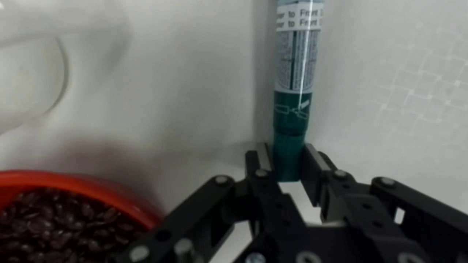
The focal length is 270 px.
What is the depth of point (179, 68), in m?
0.15
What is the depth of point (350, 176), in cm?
12.9
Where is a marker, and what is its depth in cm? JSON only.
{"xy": [295, 69], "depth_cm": 13.3}
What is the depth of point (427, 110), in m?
0.16
